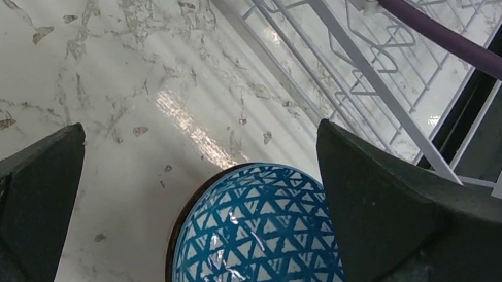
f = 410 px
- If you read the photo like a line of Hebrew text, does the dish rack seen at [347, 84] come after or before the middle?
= before
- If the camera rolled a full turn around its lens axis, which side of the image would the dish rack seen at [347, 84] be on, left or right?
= right
